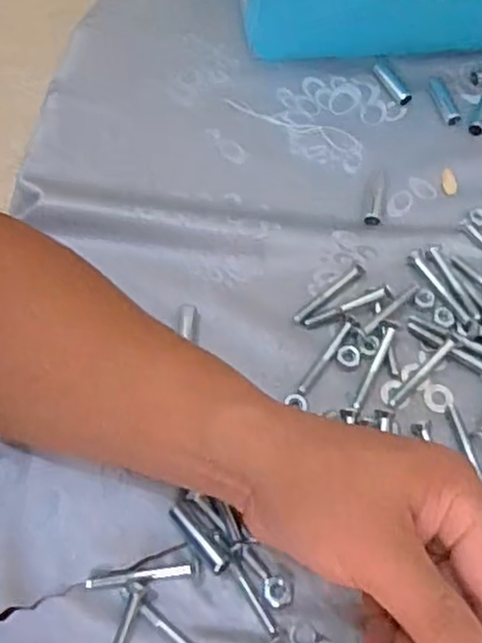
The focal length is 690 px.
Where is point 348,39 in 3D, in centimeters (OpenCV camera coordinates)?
(8.3, -21.7, 51.0)

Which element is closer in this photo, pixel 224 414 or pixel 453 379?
pixel 224 414

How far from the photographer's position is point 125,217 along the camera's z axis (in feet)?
1.46

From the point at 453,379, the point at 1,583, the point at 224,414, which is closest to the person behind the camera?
the point at 224,414

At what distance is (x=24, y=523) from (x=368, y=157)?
1.038 ft

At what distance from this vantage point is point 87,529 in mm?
367

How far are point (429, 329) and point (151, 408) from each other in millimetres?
183

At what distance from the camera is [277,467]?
0.959 feet

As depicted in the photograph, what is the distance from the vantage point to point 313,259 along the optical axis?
0.43 meters

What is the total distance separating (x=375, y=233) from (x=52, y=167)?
0.23m

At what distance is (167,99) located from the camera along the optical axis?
505 mm

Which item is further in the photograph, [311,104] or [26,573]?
[311,104]

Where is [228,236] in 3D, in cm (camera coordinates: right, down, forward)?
(-0.8, -5.5, 43.8)

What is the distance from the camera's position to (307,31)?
504 millimetres

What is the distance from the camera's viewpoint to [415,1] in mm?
453

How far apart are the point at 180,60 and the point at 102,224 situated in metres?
0.17

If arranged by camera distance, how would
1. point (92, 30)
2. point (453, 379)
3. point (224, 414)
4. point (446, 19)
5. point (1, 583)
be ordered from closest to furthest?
point (224, 414) < point (1, 583) < point (453, 379) < point (446, 19) < point (92, 30)

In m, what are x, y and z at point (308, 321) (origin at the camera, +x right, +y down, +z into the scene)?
(0.040, -0.002, 0.416)

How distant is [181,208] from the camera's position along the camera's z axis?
0.45 m

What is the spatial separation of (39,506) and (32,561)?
2.7 cm

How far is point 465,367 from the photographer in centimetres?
40.6

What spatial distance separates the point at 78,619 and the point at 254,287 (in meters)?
0.20
